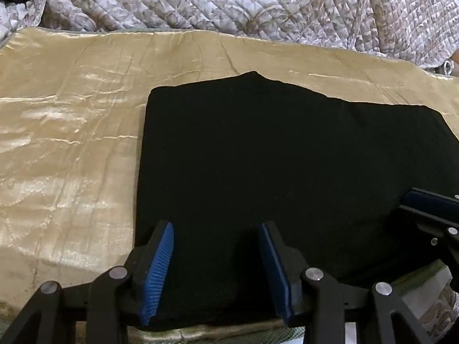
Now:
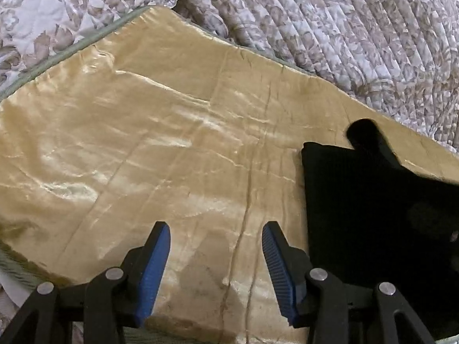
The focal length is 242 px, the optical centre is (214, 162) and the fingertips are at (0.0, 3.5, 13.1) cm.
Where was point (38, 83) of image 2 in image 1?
out of view
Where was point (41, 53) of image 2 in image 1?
out of view
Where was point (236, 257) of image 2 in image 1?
[47, 231]
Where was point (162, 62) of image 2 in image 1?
[24, 77]
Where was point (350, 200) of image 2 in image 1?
[195, 133]
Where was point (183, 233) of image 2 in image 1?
[4, 220]
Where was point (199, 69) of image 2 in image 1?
[55, 69]
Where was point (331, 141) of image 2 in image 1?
[190, 80]
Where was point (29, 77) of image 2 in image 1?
out of view
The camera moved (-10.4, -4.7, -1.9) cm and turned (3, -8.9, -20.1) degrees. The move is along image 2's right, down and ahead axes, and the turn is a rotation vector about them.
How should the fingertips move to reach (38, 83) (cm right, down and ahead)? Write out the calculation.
Match in image 1: out of view, so can't triangulate
Estimated depth ≈ 19.0 cm
Right of the camera ≈ -17.9 cm
Down from the camera ≈ -8.1 cm
From the fingertips = (right, down, depth) − fingertips = (-17.9, -8.1, 19.0) − (0.0, 3.5, 13.1) = (-17.9, -11.6, 5.9) cm
Would closing now pinch that exact spot? no
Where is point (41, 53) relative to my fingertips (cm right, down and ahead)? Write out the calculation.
Match in image 1: out of view, so can't triangulate
Estimated depth ≈ 19.3 cm
Right of the camera ≈ -18.7 cm
Down from the camera ≈ -11.9 cm
From the fingertips = (right, down, depth) − fingertips = (-18.7, -11.9, 19.3) − (0.0, 3.5, 13.1) = (-18.7, -15.4, 6.2) cm
Would closing now pinch that exact spot? no
